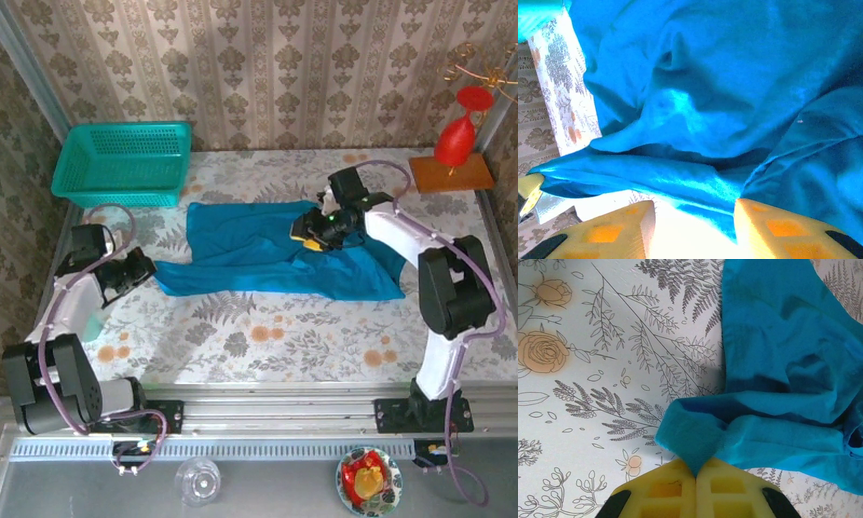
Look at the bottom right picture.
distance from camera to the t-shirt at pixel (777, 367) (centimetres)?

23.7

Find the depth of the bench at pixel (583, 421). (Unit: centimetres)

14.9

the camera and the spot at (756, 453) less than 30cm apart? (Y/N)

Y

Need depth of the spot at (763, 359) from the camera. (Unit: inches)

8.9

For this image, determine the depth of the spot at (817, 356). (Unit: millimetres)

296

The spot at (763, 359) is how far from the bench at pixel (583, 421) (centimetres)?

18.2

